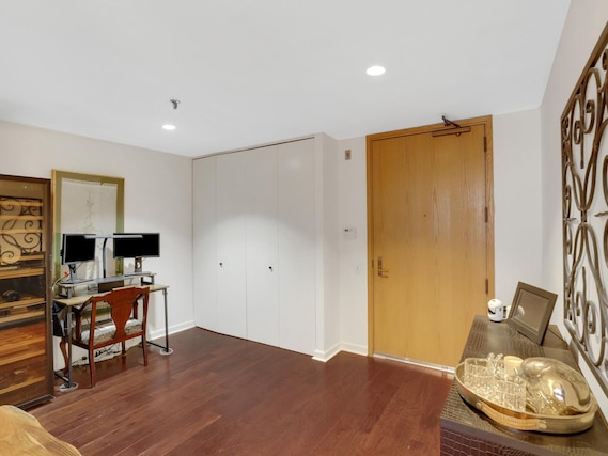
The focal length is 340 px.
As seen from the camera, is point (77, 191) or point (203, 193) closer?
point (77, 191)

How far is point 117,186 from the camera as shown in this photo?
3.72m

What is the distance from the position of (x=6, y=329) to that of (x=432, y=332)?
366 centimetres

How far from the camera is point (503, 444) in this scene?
0.94m

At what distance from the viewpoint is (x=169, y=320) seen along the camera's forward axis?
14.1 ft

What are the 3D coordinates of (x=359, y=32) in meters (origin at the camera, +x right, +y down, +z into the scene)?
(0.28, -1.00, 1.72)

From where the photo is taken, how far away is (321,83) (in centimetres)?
231

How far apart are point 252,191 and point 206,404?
2283 millimetres

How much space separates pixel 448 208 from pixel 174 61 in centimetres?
257

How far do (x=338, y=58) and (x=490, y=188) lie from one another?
74.3 inches

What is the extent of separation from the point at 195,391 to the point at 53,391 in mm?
1147

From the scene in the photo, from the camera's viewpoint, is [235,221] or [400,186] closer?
[400,186]

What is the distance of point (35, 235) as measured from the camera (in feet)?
8.98

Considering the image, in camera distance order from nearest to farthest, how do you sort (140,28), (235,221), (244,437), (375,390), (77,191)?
1. (140,28)
2. (244,437)
3. (375,390)
4. (77,191)
5. (235,221)

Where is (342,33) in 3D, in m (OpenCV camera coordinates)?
(0.20, -1.00, 1.72)

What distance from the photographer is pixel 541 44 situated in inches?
73.0

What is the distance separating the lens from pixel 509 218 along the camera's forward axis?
293 cm

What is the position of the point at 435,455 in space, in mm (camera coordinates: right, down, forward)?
(798, 1385, 2060)

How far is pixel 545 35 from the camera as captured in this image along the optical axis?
5.82ft

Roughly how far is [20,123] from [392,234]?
3665 mm

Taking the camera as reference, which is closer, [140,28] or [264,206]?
[140,28]

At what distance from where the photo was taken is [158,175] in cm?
419

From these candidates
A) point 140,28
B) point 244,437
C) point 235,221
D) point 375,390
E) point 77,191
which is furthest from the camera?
point 235,221
